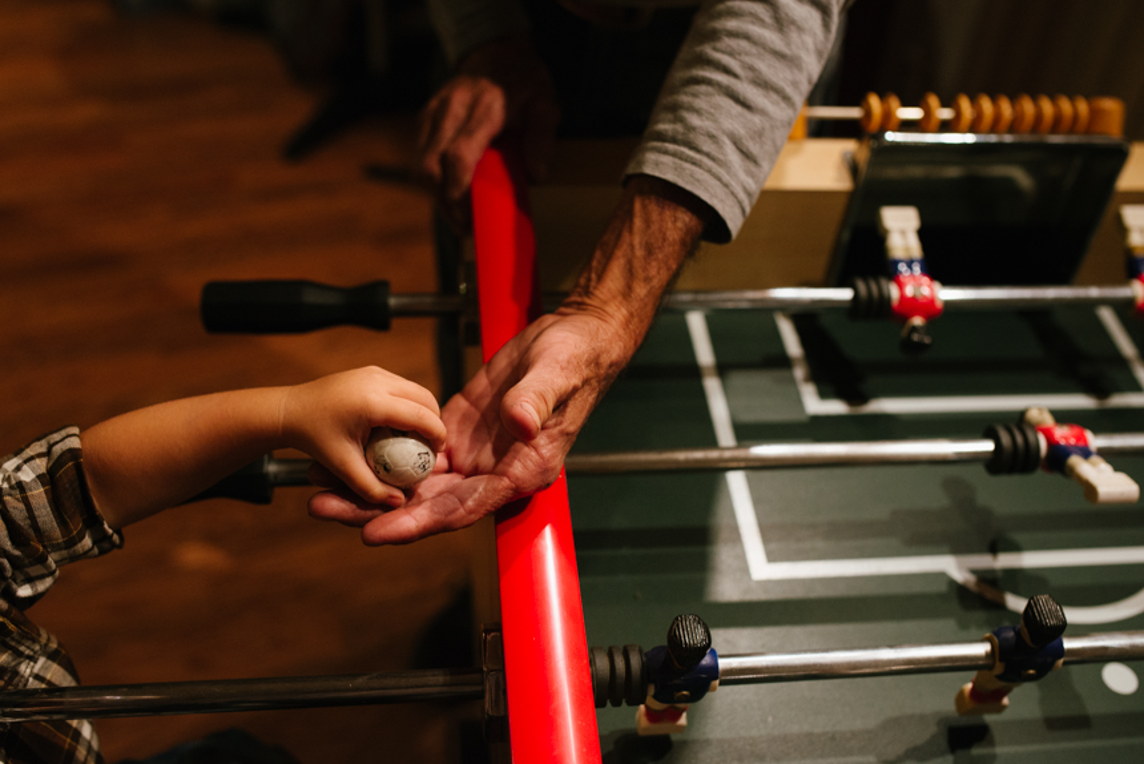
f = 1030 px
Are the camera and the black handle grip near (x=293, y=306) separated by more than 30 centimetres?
yes

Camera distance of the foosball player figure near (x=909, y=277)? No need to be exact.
70 centimetres.

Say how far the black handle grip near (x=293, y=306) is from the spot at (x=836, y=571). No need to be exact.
About 38 centimetres apart.

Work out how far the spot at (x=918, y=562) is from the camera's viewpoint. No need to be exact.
Estimated at 65 centimetres.

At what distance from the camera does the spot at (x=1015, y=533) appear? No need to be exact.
About 67 centimetres from the camera.

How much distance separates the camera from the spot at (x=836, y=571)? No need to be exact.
It's about 65 centimetres away.

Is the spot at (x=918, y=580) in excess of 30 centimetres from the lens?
yes

